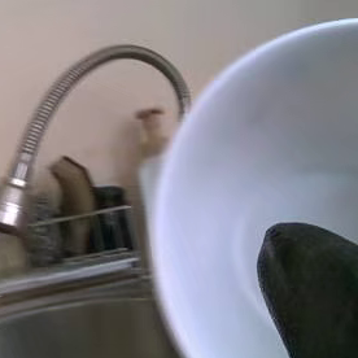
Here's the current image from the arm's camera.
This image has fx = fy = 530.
dist the point at <354, 221> to the bowl at <226, 223> (mm)? Answer in a sentence.

The bowl at <226, 223> lies at a distance from the point at <354, 221> of about 50 millimeters.

Check whether the distance from the camera to the bowl at <226, 223> exceeds 100 millimeters.

yep

Estimate how far from the lens the point at <71, 75> is. Use mm. Answer in a sentence.

The distance between the lens and the point at <71, 75> is 461 millimeters.

How much distance separates the camera from the point at <297, 157> (mm)? Answer in a sentence.

The range from the camera to the point at <297, 157> is 194 millimeters.

Say which is more distant from the camera: the point at <179, 90> or the point at <328, 57>. Answer in a sentence.

Of the point at <179, 90> and the point at <328, 57>, the one with the larger depth is the point at <179, 90>.

How much extra depth does the point at <130, 307> have over the point at <46, 116> (mm)? Answer in a sentence.

With the point at <46, 116> set to zero depth, the point at <130, 307> sits at 88 millimeters.

Looking at this photo, what's the depth of the point at <354, 221> (mm)? Answer in a sentence.

In this image, the depth of the point at <354, 221> is roughly 203 millimeters.

